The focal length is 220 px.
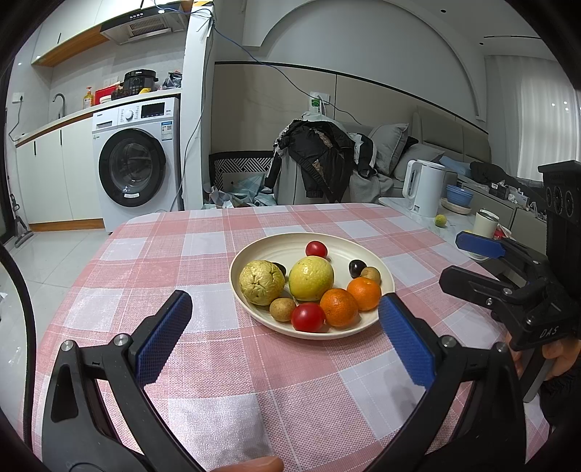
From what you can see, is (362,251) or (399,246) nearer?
(362,251)

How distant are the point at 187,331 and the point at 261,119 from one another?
1755 mm

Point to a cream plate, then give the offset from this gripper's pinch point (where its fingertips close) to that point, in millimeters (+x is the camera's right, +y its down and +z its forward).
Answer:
[290,244], offset (10, -9, 205)

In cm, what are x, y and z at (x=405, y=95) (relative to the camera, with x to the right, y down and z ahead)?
(123.4, -134.4, 174.2)

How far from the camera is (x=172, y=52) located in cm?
124.6

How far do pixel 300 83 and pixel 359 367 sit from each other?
1.92 m

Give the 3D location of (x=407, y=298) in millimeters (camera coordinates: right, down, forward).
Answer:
(160, 93, 247)

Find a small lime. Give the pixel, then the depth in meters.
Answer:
(439, 219), 0.693 meters

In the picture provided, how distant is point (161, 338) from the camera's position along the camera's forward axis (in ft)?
0.24

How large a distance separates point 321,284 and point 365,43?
232.9 cm

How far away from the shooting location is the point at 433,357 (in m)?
0.06

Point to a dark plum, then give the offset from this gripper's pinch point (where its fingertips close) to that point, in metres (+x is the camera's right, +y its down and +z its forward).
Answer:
(357, 268), offset (0.094, 0.018, 0.144)

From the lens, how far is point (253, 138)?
1703mm

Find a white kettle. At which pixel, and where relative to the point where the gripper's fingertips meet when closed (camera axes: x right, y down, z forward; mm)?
(423, 187), offset (569, -198, 648)

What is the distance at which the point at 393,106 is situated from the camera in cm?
177.2

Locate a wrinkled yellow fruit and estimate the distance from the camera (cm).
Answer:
[261,282], 21.0 cm

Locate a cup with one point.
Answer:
[485,224]

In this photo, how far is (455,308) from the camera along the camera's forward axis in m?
0.22

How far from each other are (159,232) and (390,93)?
7.434 ft

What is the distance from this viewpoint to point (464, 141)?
2.02m

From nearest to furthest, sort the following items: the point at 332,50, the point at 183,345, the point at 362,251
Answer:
the point at 183,345 → the point at 362,251 → the point at 332,50

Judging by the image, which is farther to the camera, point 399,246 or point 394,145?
point 394,145

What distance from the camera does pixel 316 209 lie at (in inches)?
20.74
